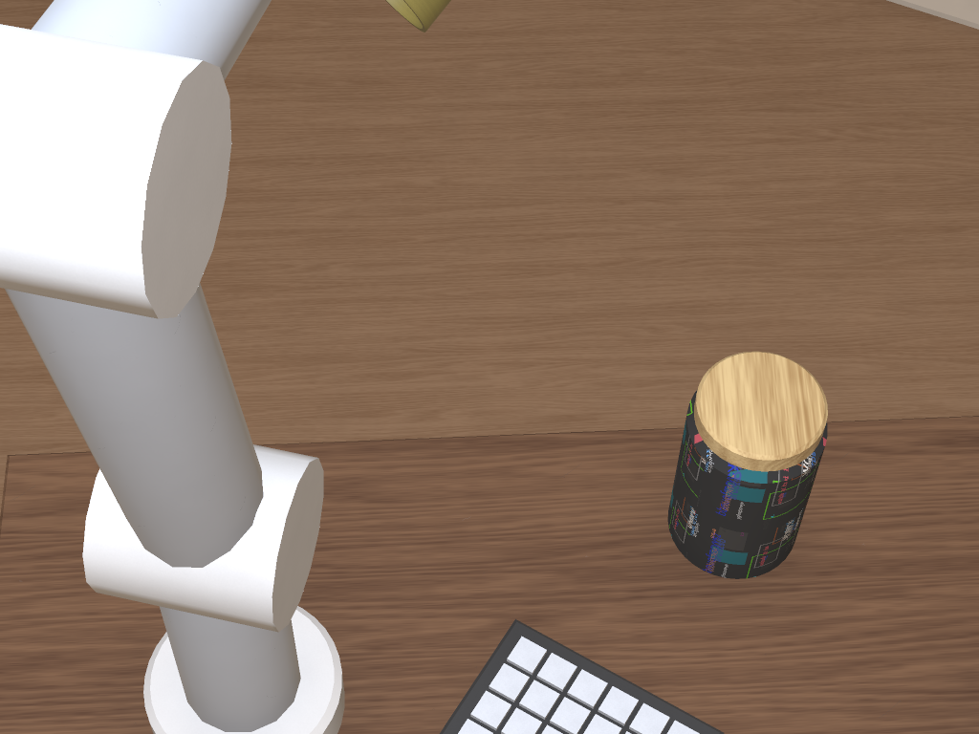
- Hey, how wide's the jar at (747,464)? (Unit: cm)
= 7.2
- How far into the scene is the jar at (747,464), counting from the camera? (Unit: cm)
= 92.0
